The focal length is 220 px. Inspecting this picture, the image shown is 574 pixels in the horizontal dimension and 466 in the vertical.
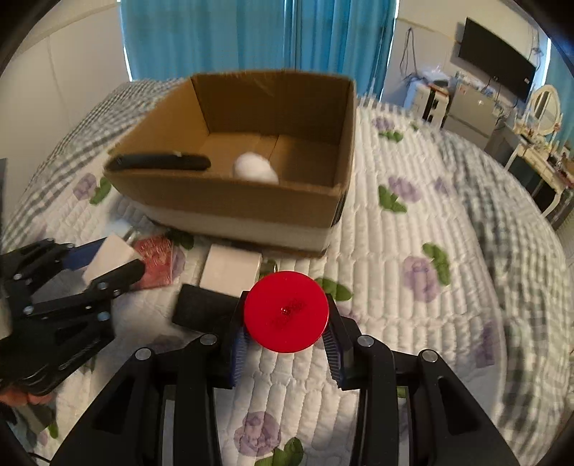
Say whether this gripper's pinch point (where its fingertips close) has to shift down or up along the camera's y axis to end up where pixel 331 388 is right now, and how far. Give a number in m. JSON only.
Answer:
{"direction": "down", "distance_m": 0.082}

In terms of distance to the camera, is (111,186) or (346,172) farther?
(111,186)

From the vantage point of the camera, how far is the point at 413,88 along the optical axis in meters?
1.064

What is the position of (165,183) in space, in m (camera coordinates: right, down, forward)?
(-0.088, -0.042, 0.140)

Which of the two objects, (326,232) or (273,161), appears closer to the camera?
(326,232)

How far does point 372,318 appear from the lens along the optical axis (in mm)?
171

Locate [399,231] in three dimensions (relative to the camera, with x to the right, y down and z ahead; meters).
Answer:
(0.118, -0.010, 0.211)

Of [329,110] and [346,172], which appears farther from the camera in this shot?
[329,110]

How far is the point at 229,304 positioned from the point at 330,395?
111 millimetres

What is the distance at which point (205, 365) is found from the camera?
2.38 inches

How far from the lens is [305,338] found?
0.081 metres

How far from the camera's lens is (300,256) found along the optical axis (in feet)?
0.705

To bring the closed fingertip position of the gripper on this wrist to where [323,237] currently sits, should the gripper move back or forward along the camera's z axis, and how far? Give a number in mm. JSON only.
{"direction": "forward", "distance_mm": 39}

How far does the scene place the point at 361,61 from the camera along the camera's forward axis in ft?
4.440

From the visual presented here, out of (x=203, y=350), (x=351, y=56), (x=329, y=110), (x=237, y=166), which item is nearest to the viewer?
(x=203, y=350)

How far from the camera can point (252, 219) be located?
163 mm

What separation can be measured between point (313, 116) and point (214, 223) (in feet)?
0.621

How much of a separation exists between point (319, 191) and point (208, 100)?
24.4 cm

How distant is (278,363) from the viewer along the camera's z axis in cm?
16.3

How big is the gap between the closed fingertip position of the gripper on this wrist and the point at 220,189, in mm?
82

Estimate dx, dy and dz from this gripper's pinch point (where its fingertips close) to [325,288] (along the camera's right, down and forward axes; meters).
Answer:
(0.034, 0.007, 0.070)

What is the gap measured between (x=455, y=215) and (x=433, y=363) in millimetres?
234

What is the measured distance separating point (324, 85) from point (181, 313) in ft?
0.910

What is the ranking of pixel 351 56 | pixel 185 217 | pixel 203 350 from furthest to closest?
1. pixel 351 56
2. pixel 185 217
3. pixel 203 350

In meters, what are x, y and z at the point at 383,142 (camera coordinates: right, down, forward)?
(0.149, -0.152, 0.295)

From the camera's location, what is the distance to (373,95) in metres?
1.551

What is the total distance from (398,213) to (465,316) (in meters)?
0.133
